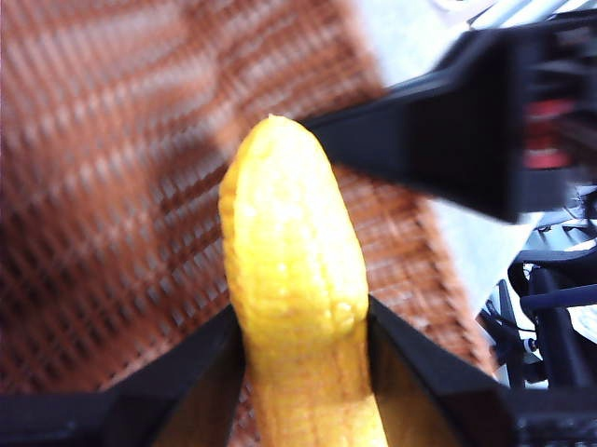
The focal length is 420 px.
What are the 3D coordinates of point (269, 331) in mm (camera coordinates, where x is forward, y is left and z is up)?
(101, 9, -25)

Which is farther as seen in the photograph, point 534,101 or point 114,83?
point 114,83

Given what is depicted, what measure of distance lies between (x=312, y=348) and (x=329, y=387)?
20 millimetres

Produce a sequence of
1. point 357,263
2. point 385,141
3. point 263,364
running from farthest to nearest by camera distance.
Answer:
1. point 385,141
2. point 357,263
3. point 263,364

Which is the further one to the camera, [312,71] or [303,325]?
[312,71]

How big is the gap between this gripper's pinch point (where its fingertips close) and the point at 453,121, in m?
0.09

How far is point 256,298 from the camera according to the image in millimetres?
101

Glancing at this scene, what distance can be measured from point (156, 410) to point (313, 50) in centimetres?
19.4

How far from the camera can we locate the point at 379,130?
17.9cm

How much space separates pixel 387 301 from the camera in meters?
0.24

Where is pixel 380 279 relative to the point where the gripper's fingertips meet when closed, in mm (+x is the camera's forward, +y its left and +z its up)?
(100, -41, -4)

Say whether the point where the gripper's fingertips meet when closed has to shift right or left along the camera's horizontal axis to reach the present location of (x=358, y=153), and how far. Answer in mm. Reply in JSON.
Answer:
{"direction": "right", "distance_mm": 23}

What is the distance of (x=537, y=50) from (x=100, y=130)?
0.18 m

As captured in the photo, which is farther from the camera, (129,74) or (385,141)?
(129,74)

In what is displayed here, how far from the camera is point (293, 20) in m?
0.21

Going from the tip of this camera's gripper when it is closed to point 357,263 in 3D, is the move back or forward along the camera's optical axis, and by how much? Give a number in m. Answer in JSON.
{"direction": "back", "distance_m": 0.022}

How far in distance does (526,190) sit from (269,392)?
11.8 centimetres

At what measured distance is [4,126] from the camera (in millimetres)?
176

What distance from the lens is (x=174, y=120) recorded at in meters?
0.22

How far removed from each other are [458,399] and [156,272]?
0.18 meters

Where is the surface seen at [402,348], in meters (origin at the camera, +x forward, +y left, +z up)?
(0.086, -0.020, -0.025)

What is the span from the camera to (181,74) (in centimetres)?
21.9

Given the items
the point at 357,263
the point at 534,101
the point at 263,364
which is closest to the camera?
the point at 263,364

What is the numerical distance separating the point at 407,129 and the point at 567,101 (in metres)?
0.06

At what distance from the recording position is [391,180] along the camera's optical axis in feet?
0.61

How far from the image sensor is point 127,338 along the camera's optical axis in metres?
0.20

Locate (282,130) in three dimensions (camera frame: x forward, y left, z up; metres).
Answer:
(0.112, 0.006, 0.025)
